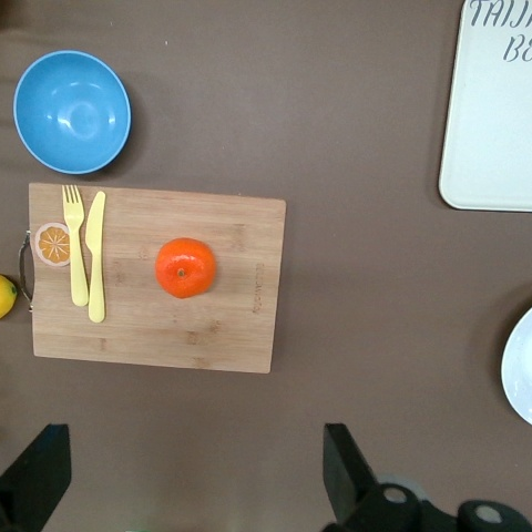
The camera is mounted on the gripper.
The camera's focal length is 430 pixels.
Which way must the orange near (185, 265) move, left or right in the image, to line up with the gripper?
right
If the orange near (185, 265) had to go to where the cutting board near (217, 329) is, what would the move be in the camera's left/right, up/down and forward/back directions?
right 1.4 inches, then down 3.4 inches, then forward 3.0 inches
